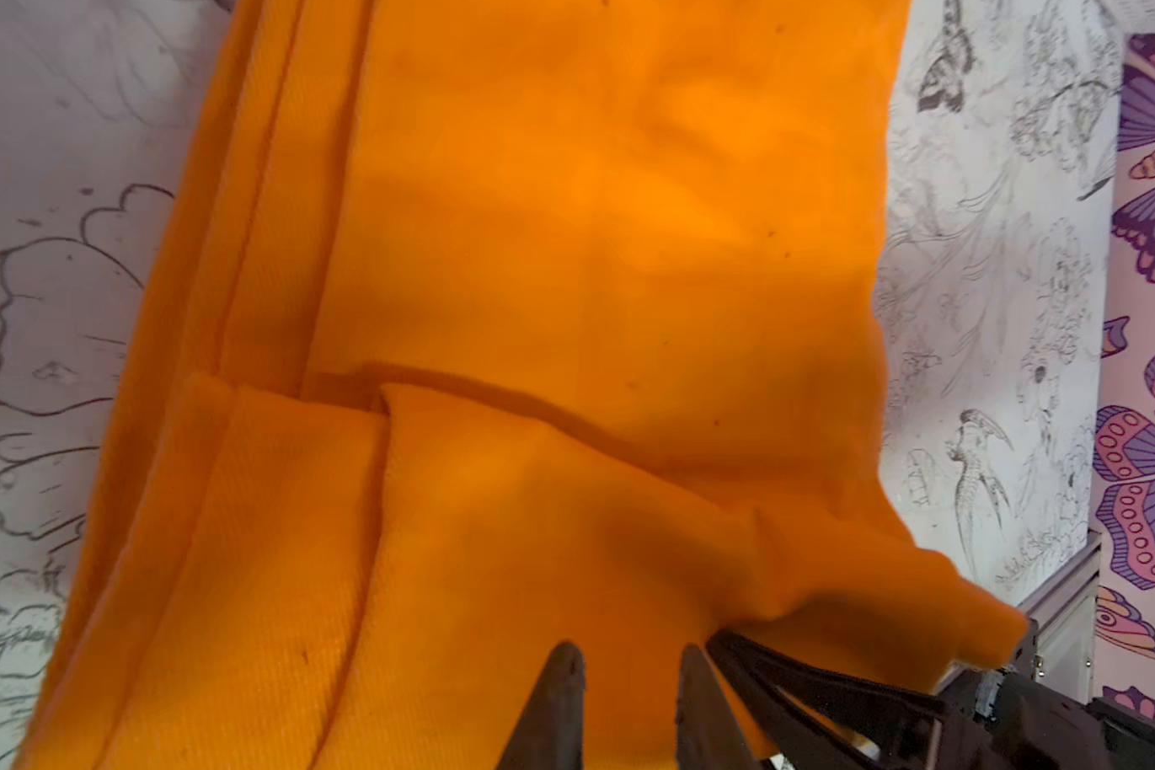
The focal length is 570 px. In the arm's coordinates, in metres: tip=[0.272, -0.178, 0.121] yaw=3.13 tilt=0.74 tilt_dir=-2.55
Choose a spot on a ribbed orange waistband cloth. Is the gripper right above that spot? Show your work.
Ribbed orange waistband cloth: at (499, 409)
Going straight down, the gripper lands at: (472, 541)
Error right in the picture ≈ 0.010 m
Error up in the picture ≈ 0.032 m
Picture right, in the arm's axes = (cos(yaw), sin(yaw)) = (cos(3.13), sin(3.13)) = (-1.000, 0.012)
Picture up, in the arm's axes = (-sin(yaw), cos(yaw)) = (-0.012, -1.000)
Move = error right * picture right + error up * picture up = 0.010 * (-1.000, 0.012) + 0.032 * (-0.012, -1.000) = (-0.010, -0.032) m
Target = tip + move = (0.272, -0.178) + (-0.010, -0.032) = (0.262, -0.210) m
Distance to move = sqrt((-0.010)^2 + (-0.032)^2) = 0.034 m
Lined up (within 0.02 m)? 0.034 >= 0.02, so no
